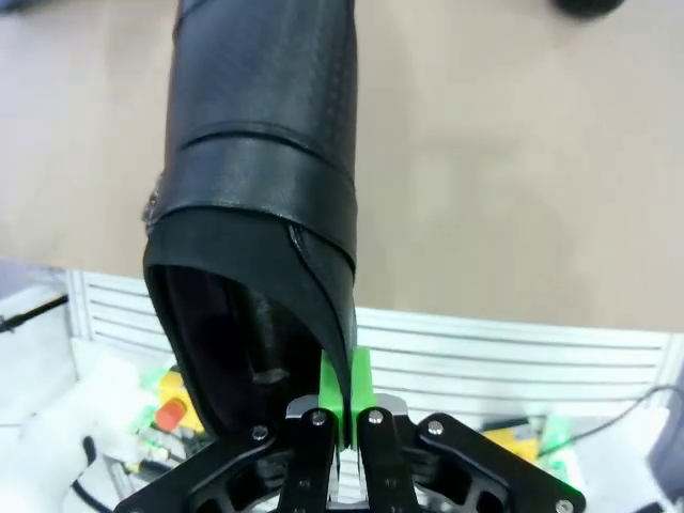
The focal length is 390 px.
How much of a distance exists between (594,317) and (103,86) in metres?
0.565

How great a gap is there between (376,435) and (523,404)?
0.495m

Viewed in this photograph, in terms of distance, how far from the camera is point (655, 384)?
0.441m

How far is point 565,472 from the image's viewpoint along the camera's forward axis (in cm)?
44.5

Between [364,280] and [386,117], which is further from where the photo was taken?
[364,280]

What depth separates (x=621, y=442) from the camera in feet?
1.366

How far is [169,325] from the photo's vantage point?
0.122m

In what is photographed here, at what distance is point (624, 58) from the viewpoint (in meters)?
0.251

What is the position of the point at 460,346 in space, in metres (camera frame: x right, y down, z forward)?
(0.155, 0.109, 0.488)

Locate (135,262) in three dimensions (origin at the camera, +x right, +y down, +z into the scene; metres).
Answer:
(-0.226, -0.001, 0.383)

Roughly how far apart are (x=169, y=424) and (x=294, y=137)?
526 mm

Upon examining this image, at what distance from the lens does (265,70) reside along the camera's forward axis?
0.101 meters

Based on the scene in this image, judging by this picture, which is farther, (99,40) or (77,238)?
(77,238)

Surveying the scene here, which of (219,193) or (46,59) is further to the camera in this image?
(46,59)

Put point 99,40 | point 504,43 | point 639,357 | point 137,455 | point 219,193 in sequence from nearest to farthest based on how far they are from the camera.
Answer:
point 219,193
point 504,43
point 99,40
point 639,357
point 137,455

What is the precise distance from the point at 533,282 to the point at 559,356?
222mm

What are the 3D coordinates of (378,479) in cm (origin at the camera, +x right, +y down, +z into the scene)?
(0.8, 4.8, 7.7)

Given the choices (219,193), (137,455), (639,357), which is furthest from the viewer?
(137,455)

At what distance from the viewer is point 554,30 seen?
0.854 ft

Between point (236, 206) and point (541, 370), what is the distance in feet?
1.674

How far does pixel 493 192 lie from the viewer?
0.307m

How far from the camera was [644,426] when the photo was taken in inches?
17.80

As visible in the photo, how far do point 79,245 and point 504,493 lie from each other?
482mm
